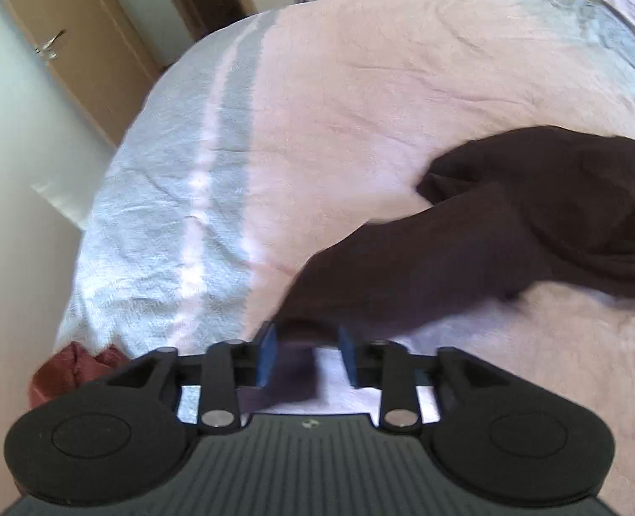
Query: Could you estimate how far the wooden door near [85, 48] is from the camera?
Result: It's about 108 centimetres away.
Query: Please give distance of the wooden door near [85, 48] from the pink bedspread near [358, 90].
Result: About 173 centimetres apart.
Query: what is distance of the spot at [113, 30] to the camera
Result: 128 centimetres from the camera.
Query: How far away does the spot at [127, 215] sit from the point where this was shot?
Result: Close to 42 centimetres.
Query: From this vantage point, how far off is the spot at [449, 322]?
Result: Depth: 24 centimetres.
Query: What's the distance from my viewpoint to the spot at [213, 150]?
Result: Approximately 45 centimetres.
